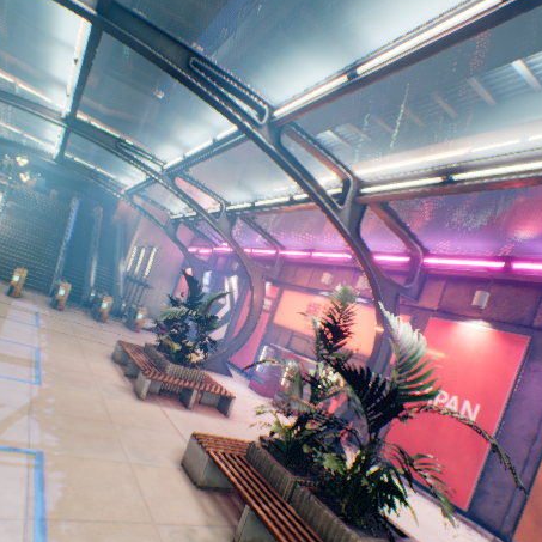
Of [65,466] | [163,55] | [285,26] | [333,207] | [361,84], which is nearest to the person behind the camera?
[65,466]

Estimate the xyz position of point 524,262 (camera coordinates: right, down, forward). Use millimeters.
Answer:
(5629, -107, 9430)

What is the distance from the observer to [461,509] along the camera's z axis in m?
8.99

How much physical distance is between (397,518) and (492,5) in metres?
8.32

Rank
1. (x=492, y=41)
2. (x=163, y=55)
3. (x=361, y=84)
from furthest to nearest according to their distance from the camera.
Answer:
(x=492, y=41) > (x=163, y=55) > (x=361, y=84)

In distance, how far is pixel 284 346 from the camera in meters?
16.5

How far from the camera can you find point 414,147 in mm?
21792

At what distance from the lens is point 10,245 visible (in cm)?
2241

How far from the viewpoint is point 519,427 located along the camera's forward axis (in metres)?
8.96

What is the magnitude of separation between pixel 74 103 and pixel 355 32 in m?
12.7

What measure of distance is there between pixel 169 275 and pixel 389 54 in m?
25.9

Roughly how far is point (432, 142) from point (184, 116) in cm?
1857

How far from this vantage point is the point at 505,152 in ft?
64.7

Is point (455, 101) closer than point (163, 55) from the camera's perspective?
No

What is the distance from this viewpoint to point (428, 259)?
11.4 m

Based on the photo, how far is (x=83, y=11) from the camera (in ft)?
21.3

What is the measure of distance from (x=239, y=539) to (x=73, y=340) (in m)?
10.2

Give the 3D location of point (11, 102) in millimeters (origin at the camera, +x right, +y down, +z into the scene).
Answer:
(-8099, -5200, 11702)

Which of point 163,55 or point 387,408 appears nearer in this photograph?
point 387,408

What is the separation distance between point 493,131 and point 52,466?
20.4 meters

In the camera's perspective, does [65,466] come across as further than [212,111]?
No

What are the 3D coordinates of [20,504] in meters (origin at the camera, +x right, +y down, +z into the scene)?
(-2.79, 2.60, 3.72)

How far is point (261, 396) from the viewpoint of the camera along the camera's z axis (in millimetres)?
14702
